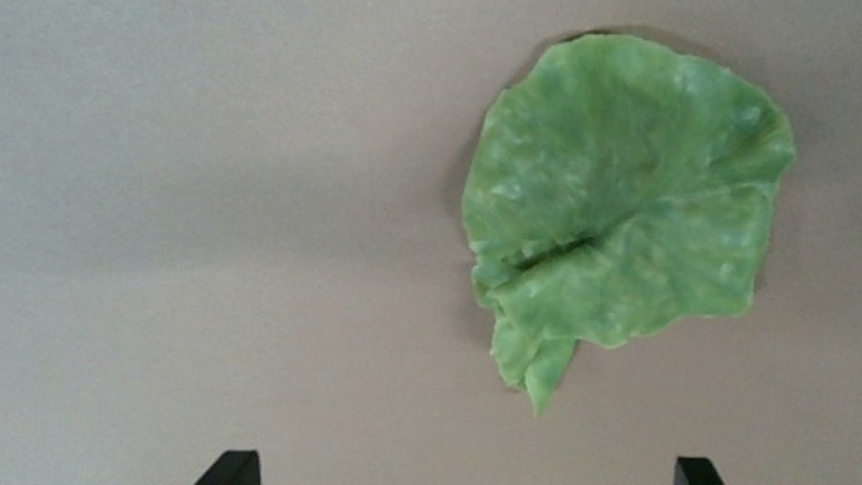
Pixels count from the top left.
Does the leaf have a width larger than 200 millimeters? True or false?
false
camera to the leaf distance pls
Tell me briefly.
The leaf has a depth from the camera of 215 millimeters.
